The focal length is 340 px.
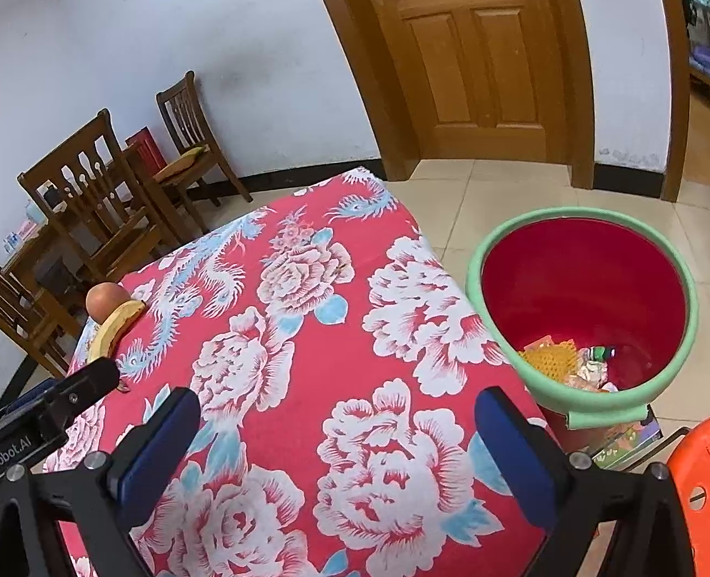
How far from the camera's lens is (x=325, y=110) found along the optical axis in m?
1.46

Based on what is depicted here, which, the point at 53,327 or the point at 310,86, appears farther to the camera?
the point at 310,86

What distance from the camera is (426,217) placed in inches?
51.52

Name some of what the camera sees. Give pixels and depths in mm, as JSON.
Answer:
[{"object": "collected trash", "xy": [576, 363], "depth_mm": 393}]

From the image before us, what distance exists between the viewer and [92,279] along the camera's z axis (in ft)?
3.40

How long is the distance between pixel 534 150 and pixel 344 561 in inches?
65.48

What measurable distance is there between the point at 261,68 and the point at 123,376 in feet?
5.26

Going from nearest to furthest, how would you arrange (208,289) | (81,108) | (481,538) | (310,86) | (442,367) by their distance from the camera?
1. (481,538)
2. (442,367)
3. (208,289)
4. (310,86)
5. (81,108)

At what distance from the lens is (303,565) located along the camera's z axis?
0.16 metres

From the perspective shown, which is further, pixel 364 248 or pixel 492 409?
pixel 364 248

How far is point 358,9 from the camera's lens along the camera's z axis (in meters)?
1.05

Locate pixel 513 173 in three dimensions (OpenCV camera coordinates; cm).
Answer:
(72.9, -52.3, 135.2)

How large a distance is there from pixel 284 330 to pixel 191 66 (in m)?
1.95

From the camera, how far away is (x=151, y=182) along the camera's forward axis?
1266mm

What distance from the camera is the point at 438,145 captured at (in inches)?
61.14

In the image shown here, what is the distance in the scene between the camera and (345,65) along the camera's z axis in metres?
1.24

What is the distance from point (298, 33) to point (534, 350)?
1516 mm

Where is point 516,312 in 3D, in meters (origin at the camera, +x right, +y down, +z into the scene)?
(0.221, 0.032, 0.421)
